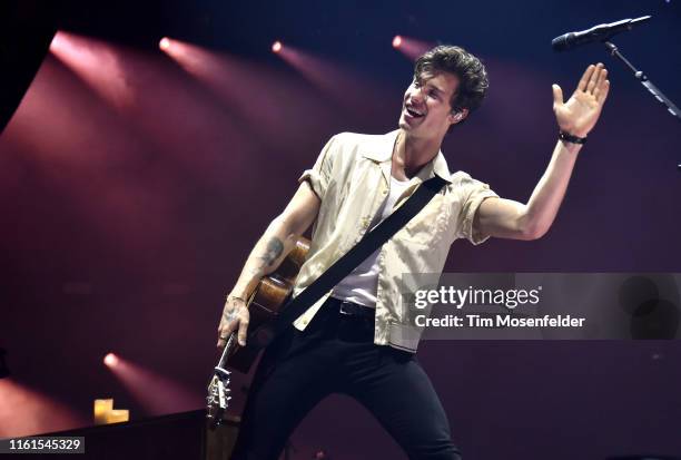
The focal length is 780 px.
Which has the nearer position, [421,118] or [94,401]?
[421,118]

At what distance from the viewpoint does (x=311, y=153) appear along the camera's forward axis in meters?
6.62

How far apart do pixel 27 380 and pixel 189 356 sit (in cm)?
143

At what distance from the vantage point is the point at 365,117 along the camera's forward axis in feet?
21.2

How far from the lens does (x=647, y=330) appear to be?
5.83 m

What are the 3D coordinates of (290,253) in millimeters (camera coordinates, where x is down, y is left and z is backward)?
(91, 193, -3027)

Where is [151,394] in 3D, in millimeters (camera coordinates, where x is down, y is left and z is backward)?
(1462, 1675, -6902)

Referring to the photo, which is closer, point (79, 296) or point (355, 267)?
point (355, 267)

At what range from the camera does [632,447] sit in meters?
5.86

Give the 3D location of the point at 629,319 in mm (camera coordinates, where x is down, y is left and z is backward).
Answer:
(658, -2133, -5742)

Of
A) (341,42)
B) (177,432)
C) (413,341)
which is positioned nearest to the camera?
(413,341)

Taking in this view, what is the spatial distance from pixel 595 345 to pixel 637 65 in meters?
2.17

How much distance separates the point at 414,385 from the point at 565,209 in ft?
12.5

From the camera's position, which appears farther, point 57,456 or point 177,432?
point 177,432

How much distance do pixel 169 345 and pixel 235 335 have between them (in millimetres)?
4248

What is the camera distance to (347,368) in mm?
2717

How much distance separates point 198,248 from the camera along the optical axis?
22.4 ft

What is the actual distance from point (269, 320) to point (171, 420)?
1.20 metres

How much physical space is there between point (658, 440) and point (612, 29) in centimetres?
360

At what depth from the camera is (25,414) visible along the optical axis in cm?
685

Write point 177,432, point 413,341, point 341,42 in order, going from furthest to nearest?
point 341,42 → point 177,432 → point 413,341

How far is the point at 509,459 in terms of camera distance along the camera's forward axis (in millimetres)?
6098

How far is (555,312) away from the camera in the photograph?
19.3 ft
